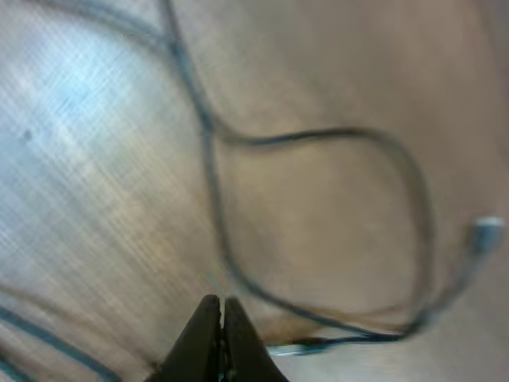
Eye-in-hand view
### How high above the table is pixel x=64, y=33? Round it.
0 cm.

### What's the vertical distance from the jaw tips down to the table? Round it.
8 cm.

